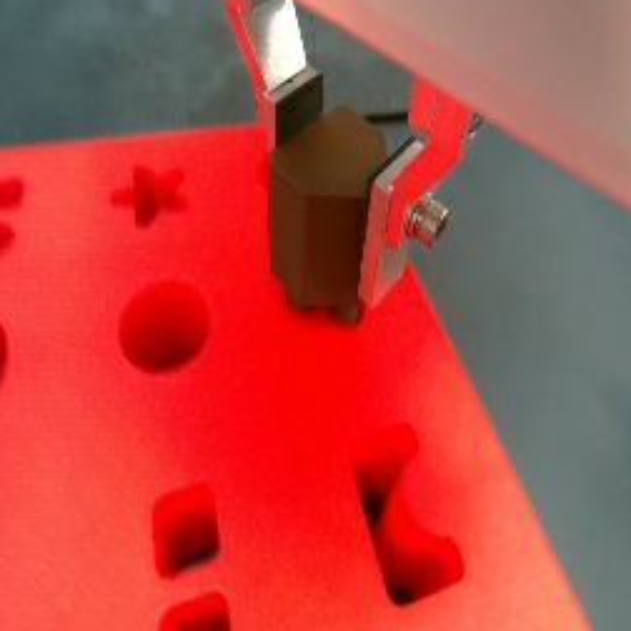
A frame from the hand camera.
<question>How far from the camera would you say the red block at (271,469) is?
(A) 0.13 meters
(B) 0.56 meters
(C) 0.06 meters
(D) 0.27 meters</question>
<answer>A</answer>
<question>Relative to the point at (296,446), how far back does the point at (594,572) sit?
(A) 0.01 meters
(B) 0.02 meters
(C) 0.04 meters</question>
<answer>C</answer>
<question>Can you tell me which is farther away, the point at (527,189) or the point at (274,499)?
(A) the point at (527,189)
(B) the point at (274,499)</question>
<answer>A</answer>
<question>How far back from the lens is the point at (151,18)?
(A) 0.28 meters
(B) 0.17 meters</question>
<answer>A</answer>
